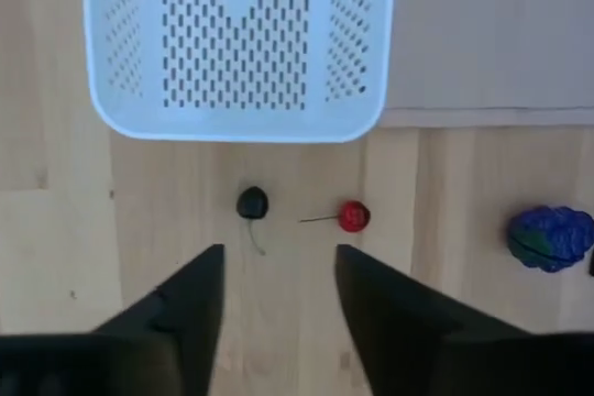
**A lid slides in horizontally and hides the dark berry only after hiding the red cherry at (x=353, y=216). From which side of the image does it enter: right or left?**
right

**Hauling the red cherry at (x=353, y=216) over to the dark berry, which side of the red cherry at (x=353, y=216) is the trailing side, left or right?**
right

